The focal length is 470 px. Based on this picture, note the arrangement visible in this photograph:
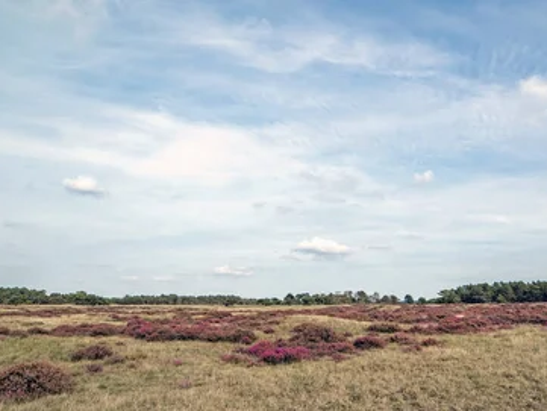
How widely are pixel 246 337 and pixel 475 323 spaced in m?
15.2

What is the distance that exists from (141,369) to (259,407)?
7.60m

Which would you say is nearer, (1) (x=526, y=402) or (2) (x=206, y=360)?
(1) (x=526, y=402)

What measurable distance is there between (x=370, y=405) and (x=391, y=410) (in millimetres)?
609

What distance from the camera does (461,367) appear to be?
15.8 metres

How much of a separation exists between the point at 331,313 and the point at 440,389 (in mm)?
37020

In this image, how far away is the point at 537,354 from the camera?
17.6m

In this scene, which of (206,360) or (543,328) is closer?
(206,360)

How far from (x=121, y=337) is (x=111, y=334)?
1.56m

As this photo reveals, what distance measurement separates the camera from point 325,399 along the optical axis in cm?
1289

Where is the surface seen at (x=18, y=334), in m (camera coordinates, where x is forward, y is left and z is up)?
(28.42, 14.71, -7.48)

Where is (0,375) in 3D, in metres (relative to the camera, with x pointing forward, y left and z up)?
(14.83, 8.21, -5.13)

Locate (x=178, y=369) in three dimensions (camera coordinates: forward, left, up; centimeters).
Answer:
(1848, 364, -631)

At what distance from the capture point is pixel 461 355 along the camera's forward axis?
1823 cm

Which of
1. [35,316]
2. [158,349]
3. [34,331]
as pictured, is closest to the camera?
[158,349]

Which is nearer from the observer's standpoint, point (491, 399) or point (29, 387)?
point (491, 399)

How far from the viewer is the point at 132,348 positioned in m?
23.6

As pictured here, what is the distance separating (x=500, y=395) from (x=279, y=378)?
6982 millimetres

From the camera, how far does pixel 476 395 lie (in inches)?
494

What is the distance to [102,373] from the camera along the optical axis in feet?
58.3

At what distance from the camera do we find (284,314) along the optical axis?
149 feet

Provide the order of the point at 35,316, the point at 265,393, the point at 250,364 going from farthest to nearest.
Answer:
the point at 35,316 > the point at 250,364 > the point at 265,393

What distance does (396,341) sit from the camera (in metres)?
24.4
